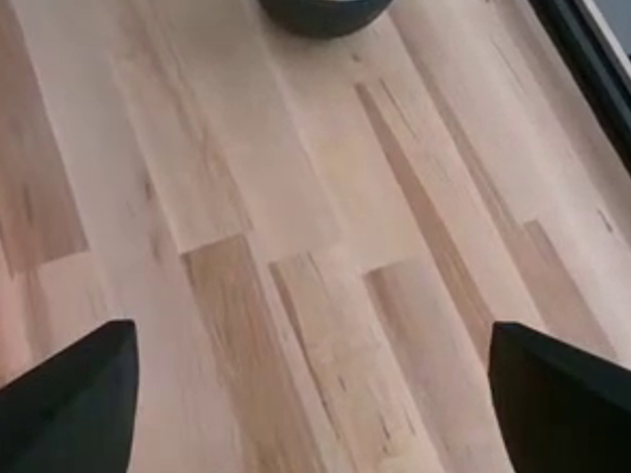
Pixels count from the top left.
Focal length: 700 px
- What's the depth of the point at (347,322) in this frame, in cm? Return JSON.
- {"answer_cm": 37.9}
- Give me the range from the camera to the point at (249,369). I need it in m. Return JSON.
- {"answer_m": 0.362}
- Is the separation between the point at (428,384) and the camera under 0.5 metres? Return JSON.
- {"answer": true}
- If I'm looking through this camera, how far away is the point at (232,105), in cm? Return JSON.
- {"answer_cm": 40.9}
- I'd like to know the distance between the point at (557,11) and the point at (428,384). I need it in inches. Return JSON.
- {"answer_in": 10.0}
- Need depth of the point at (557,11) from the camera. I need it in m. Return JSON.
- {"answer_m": 0.457}
